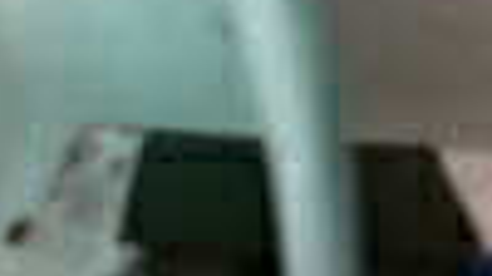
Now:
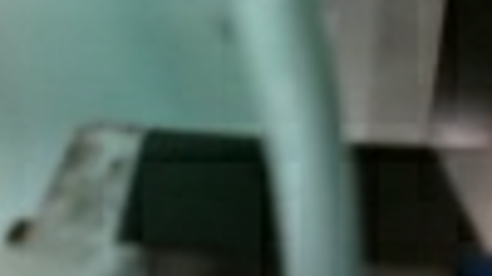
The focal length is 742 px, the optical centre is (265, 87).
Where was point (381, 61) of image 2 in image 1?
out of view
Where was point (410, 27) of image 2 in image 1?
out of view
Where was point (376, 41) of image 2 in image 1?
out of view
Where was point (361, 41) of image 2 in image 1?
out of view
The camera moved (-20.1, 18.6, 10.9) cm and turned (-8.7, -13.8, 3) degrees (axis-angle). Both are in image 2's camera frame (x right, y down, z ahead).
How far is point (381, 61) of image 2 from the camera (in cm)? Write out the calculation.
Same point in image 1: out of view, so can't triangulate
Depth ≈ 21.1 cm
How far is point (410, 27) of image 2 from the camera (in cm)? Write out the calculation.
Same point in image 1: out of view, so can't triangulate
Depth ≈ 20.4 cm
